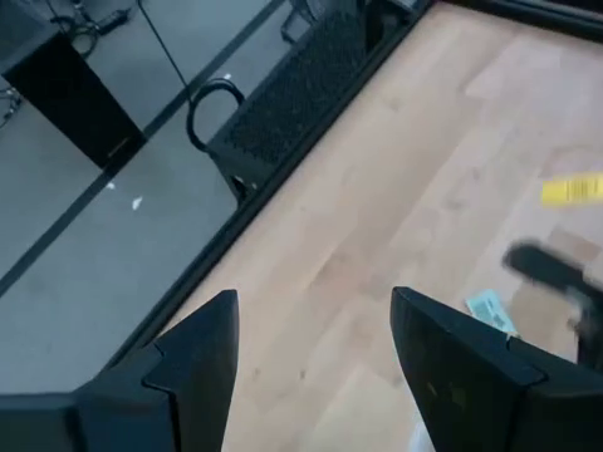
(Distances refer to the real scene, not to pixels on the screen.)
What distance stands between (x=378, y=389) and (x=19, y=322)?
1634 millimetres

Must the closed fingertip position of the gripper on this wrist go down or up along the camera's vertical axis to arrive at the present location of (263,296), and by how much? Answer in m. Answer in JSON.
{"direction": "down", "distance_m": 0.065}

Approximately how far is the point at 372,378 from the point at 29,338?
1557 millimetres

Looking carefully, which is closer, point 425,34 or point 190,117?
point 425,34

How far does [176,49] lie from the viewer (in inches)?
83.93

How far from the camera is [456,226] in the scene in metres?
0.491

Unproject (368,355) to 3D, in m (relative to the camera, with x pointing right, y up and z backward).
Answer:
(0.071, -0.139, -0.438)

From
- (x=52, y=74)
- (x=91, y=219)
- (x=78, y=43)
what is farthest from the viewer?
(x=78, y=43)

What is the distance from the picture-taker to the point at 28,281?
1600 mm

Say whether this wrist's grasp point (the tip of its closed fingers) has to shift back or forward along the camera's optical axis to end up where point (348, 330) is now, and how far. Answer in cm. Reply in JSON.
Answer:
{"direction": "forward", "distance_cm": 34.3}

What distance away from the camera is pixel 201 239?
5.081ft

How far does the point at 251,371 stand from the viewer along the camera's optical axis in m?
0.447

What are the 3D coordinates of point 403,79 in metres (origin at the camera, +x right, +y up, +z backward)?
(0.148, 0.213, -0.604)

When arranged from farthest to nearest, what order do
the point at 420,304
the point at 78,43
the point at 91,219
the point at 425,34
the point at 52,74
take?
the point at 78,43
the point at 91,219
the point at 52,74
the point at 425,34
the point at 420,304

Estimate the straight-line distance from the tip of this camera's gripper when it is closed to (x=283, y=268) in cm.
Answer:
39.0

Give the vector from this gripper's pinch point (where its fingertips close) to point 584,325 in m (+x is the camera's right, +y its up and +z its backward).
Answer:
(0.167, -0.040, -0.144)

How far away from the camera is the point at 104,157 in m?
1.774

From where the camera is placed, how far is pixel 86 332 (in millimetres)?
1447

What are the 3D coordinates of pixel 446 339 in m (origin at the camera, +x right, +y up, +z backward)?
(0.028, -0.022, -0.079)

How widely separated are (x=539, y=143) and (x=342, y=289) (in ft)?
1.011

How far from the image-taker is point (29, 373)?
4.615 ft

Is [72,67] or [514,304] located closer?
[514,304]

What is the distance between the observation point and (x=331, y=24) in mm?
1086

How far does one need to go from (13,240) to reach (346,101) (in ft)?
5.810

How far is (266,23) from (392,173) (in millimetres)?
1859

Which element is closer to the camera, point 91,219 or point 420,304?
point 420,304

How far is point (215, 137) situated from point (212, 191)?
2.281 feet
